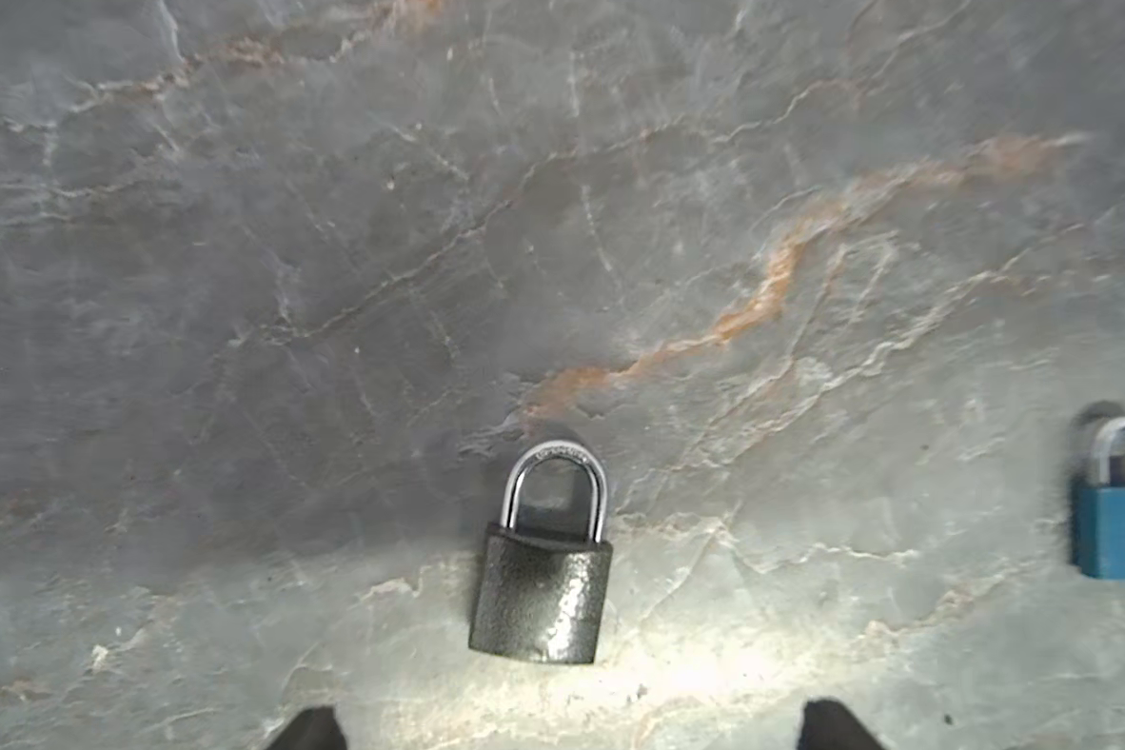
Measured from the camera, what are the coordinates of the black padlock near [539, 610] along x right, y down, z forward? Please use inches.
[-0.2, 2.1, 6.2]
Give three numbers, x, y, z, in inches: the position of the polished metal shackle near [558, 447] relative to the camera, with axes x right, y down, z forward.
[0.0, 0.6, 6.5]
